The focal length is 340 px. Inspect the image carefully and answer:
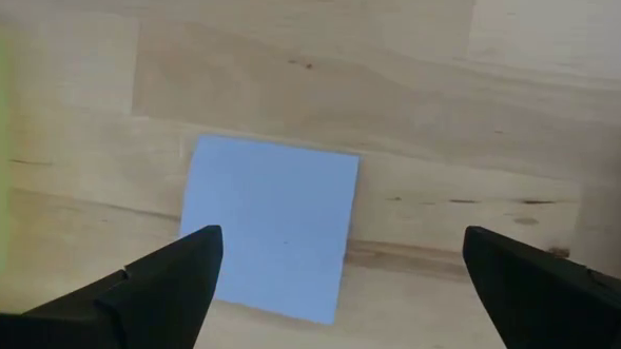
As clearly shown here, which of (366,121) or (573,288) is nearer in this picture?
(573,288)

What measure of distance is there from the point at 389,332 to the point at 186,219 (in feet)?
0.390

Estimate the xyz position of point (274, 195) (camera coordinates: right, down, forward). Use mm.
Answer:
(-17, 10, 166)

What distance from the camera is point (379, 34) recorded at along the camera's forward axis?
0.165 metres

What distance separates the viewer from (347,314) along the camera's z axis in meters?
0.175

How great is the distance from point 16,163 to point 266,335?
16.1 centimetres

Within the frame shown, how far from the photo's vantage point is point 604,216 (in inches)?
6.18

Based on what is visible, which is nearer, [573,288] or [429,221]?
[573,288]

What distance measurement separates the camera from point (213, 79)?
17.4 centimetres

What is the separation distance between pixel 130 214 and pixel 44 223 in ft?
0.151

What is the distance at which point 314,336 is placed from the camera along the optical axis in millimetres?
178

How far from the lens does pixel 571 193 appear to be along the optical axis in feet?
0.524

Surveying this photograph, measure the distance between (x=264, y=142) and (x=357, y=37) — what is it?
0.069m

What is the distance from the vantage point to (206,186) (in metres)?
0.170

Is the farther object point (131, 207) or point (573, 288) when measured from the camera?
point (131, 207)

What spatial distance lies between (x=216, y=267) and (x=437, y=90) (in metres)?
0.128

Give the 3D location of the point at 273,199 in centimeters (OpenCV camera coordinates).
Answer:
(-1.8, 1.2, 16.6)

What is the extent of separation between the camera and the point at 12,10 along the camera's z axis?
0.181 m

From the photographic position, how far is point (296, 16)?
168 mm

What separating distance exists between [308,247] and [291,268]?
13mm

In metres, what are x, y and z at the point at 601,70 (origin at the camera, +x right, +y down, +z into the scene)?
(0.136, -0.049, 0.157)
